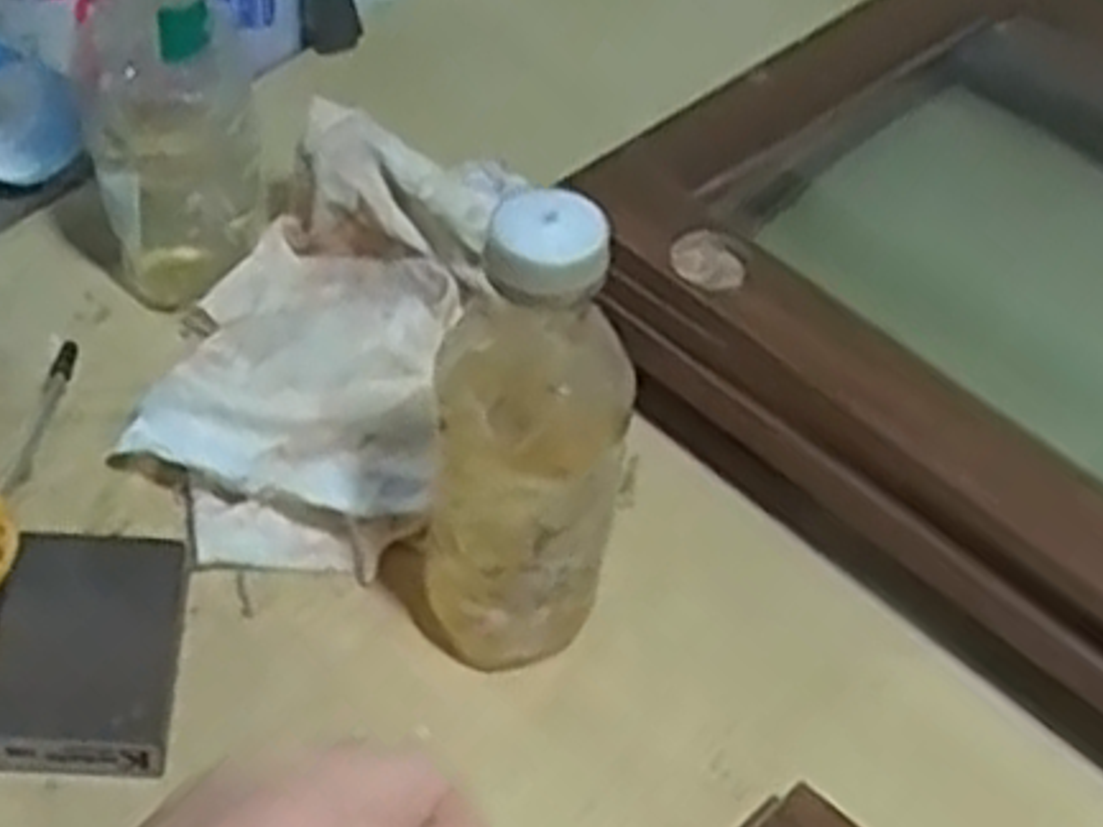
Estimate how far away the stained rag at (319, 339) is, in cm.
70.0
